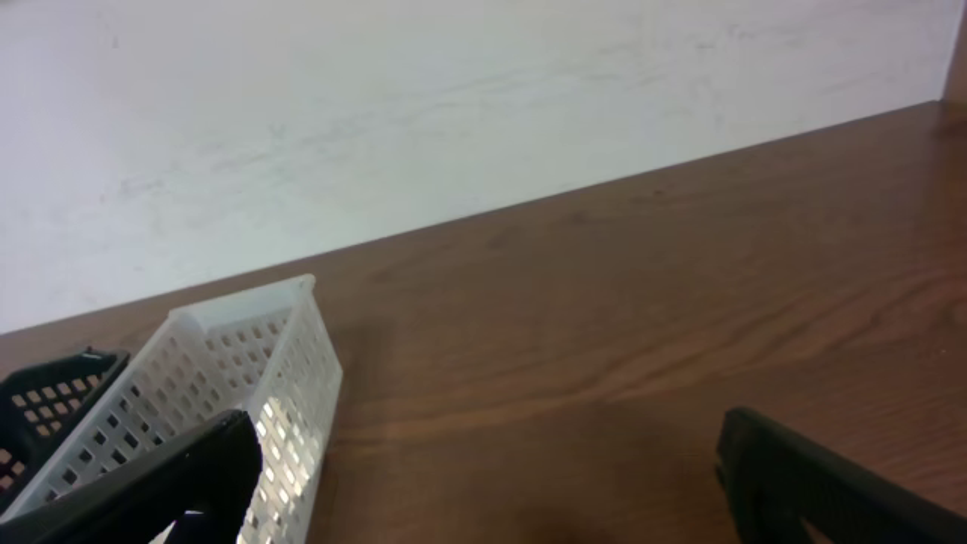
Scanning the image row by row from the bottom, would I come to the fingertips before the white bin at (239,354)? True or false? true
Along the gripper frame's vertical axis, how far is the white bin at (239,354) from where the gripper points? down: 0.155 m
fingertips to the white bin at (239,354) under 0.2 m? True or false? false
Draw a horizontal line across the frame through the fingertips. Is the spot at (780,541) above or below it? below
